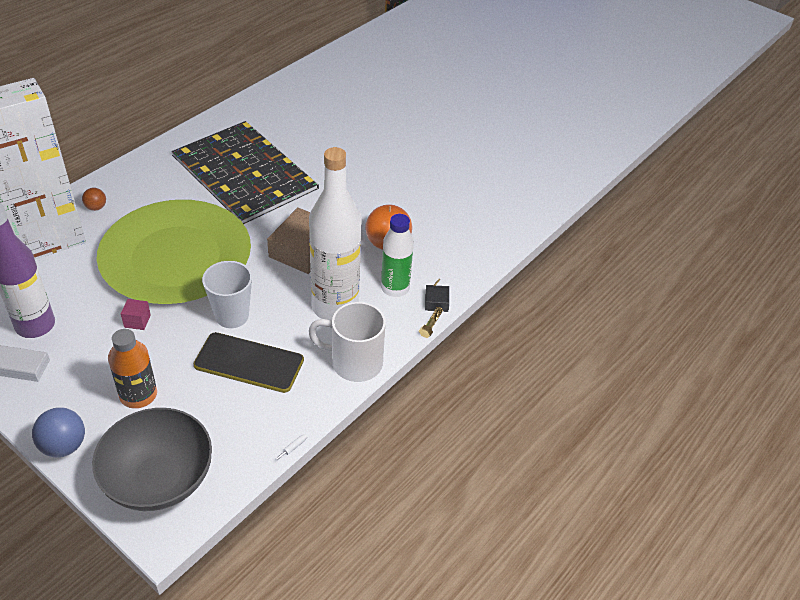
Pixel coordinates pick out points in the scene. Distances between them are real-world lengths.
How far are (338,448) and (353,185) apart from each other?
2.054 feet

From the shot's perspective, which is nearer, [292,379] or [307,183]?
[292,379]

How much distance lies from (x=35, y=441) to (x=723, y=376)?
5.236 feet

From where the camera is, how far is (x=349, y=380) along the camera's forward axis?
4.330 ft

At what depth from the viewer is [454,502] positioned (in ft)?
6.141

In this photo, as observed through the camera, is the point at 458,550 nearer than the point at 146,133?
Yes

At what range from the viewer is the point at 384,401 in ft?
6.699

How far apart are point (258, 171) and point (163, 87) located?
4.563ft

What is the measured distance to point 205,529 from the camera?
114.4cm

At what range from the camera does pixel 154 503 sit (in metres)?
1.156

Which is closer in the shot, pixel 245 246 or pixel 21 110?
pixel 21 110

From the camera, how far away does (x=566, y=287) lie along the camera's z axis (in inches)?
91.52

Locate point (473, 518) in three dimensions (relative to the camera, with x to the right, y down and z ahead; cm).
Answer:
(15.3, 45.5, 184.8)

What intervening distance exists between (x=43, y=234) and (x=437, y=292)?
2.107 ft

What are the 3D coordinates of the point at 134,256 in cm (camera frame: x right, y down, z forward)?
(-43.9, -7.2, 146.9)

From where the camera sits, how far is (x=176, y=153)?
1.648 meters

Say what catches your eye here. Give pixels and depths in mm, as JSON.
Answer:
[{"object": "ball", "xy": [58, 432], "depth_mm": 1162}, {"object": "book", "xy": [244, 171], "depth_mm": 1623}]

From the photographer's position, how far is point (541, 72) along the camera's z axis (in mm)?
1920
